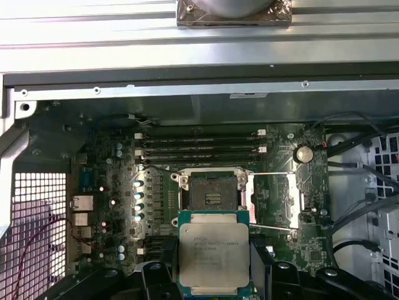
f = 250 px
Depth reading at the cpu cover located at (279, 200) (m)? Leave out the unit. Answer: 0.301
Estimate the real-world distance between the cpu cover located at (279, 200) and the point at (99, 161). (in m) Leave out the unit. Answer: 0.228
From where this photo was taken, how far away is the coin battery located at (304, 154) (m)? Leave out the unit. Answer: 0.299
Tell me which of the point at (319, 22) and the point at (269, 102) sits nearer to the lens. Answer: point at (269, 102)
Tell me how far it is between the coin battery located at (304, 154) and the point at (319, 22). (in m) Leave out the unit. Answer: 0.188
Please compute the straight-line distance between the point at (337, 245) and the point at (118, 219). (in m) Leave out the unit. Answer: 0.271
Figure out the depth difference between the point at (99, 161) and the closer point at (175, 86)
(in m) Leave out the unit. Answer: 0.147
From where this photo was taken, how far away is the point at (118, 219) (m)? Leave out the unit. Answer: 0.303
